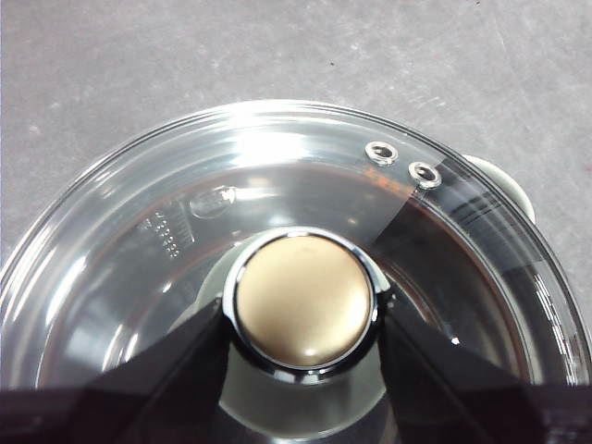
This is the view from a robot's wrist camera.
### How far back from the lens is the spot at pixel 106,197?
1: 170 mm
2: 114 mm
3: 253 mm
1

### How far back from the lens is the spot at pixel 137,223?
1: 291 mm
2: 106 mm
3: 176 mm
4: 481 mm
3

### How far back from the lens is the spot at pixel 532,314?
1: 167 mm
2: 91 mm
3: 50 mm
1

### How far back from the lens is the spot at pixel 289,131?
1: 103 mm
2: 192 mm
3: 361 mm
2

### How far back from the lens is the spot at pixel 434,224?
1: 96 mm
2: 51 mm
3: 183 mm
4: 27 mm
3

